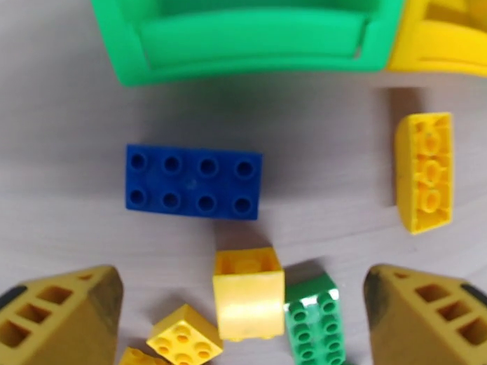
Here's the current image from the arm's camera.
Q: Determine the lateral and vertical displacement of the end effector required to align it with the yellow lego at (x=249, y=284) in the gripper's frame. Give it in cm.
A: Move the gripper 0.4 centimeters to the right and 2.4 centimeters down.
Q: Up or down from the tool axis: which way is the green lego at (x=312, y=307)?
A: To aim directly at the green lego at (x=312, y=307), the end effector must shift, in its own frame, down.
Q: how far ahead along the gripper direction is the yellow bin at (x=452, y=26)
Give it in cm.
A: 5.9 centimeters in the pointing direction.
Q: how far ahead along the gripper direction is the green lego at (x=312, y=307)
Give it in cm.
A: 2.0 centimeters in the pointing direction.
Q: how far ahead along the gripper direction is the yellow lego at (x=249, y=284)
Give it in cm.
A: 1.9 centimeters in the pointing direction.
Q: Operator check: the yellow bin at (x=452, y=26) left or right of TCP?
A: Right!
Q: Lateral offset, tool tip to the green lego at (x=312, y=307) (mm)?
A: Close to 38 millimeters to the right.
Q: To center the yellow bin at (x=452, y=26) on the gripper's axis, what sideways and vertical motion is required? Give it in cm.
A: The alignment correction needed for the yellow bin at (x=452, y=26) in the end effector's frame is 10.3 centimeters to the right and 8.9 centimeters up.
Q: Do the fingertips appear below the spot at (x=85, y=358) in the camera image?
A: No.
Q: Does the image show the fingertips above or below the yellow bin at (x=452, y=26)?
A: The fingertips appear below the yellow bin at (x=452, y=26) in the image.
